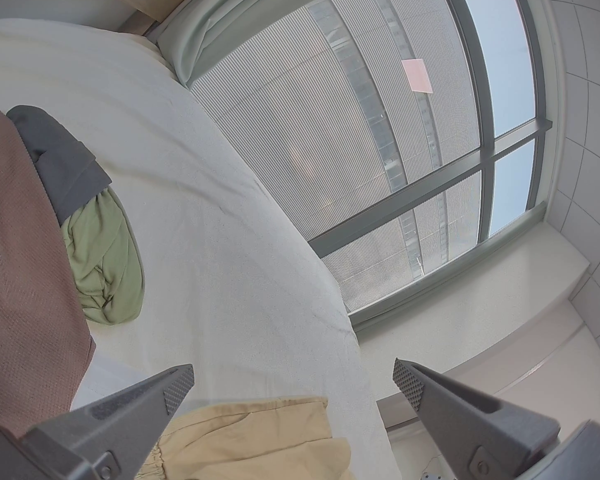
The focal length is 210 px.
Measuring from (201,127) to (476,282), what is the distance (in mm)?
2486

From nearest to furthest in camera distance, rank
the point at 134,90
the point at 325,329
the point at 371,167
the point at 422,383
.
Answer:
1. the point at 422,383
2. the point at 134,90
3. the point at 325,329
4. the point at 371,167

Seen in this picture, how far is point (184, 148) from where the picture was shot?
48.5 centimetres

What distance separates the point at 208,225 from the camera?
16.97 inches

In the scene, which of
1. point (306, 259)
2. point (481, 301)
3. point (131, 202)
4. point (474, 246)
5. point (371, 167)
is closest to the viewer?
point (131, 202)

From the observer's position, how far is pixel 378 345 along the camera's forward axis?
6.181ft

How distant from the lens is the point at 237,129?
102.2cm

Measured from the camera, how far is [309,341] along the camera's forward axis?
1.940 feet

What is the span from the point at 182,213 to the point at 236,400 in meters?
0.328

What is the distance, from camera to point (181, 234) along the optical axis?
336 millimetres

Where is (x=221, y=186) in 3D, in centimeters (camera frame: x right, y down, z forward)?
(-22.8, -16.0, 60.1)

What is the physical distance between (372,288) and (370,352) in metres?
0.641

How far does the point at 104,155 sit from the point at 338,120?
3.766ft

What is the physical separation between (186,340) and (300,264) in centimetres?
74.8

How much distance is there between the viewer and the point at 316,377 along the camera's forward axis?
50.2 centimetres

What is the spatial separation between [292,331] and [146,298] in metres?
0.395

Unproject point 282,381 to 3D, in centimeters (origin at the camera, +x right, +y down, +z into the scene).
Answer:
(-3.2, 28.1, 36.9)

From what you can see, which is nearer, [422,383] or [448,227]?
[422,383]

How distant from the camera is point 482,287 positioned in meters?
1.685

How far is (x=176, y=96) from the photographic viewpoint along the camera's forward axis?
1.973ft

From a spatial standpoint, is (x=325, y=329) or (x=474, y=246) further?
(x=474, y=246)

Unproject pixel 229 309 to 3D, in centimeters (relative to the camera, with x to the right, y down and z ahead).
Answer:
(-12.5, 12.2, 35.4)

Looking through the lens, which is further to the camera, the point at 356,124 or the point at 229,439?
the point at 356,124
